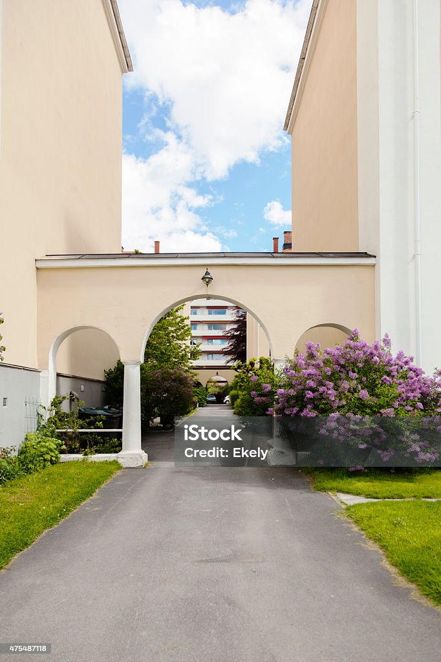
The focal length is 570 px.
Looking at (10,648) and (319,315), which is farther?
(319,315)

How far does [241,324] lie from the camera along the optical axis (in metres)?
41.6

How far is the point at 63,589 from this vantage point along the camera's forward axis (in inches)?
197

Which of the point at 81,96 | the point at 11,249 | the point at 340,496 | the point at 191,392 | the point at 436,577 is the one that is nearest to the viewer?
the point at 436,577

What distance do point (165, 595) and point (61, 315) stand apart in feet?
28.0

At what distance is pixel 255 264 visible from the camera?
40.7 feet

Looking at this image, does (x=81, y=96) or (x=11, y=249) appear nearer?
(x=11, y=249)

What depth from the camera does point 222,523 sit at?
24.0 ft

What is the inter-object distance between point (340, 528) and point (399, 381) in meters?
3.94

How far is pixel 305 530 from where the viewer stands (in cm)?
700

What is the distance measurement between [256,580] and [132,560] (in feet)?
4.49

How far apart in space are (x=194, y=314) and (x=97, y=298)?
200 ft

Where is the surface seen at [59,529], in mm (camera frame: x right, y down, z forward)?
(-1990, 2452, 7020)

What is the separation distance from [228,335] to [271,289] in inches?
1442

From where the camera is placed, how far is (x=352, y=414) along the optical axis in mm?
9820

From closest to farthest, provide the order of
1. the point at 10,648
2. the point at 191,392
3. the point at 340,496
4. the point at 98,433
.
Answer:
1. the point at 10,648
2. the point at 340,496
3. the point at 98,433
4. the point at 191,392

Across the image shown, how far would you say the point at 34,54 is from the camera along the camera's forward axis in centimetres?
1255

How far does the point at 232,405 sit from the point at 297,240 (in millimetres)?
16122

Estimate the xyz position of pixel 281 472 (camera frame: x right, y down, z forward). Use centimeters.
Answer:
(120, 279, 1117)

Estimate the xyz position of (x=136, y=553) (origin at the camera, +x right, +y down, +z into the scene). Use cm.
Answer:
(-90, 238, 609)

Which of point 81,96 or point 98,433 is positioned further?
point 81,96

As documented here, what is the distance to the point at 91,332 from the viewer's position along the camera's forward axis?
18234 millimetres

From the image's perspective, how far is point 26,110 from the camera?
39.9 feet
